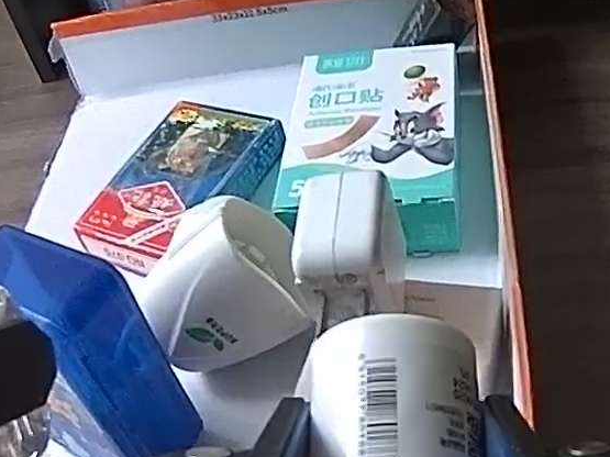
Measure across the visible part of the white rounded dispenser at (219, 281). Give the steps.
Physical size ≈ 5.4 cm
Edges: (186, 212), (256, 355)
Size in pixels = √((256 - 186)² + (355 - 212)²) = 159 px
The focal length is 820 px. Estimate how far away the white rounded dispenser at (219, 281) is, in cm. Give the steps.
Distance = focal length × physical size / size in pixels = 820 × 5.4 / 159 = 27.8 cm
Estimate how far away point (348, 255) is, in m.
0.234
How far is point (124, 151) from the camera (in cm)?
38.9
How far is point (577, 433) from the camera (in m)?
0.254
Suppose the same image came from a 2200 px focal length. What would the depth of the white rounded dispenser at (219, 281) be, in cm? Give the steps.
Distance = focal length × physical size / size in pixels = 2200 × 5.4 / 159 = 74.7 cm
